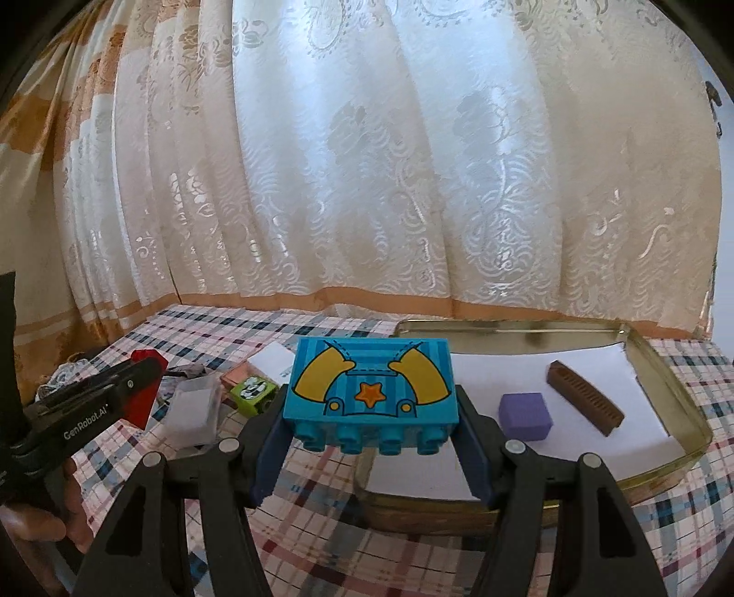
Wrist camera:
the spot at (608, 365) vs the spot at (204, 169) nearer: The spot at (608, 365).
the spot at (385, 553) vs the spot at (562, 346) nearer: The spot at (385, 553).
the spot at (497, 219) vs the spot at (370, 439) nearer: The spot at (370, 439).
viewer distance to the spot at (552, 111): 21.4 cm.
direct distance the spot at (608, 365)–the spot at (497, 219): 21.5 cm.
